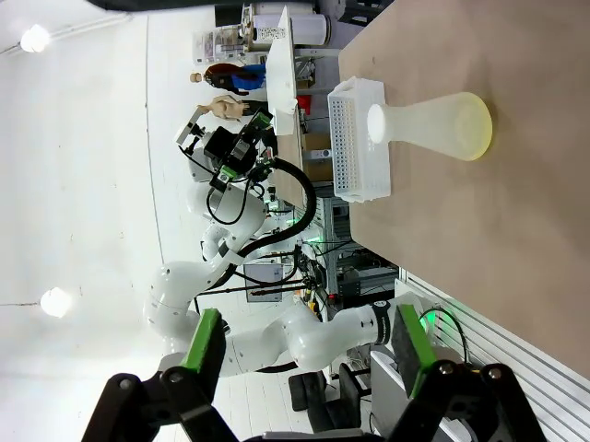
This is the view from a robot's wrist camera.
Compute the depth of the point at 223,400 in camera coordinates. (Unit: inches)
126.6in
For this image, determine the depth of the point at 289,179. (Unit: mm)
2127mm
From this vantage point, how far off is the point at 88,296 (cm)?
428.5cm
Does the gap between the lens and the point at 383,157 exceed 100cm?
no
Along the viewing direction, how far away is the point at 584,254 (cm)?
27.2cm
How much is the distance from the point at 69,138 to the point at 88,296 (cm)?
238.0cm
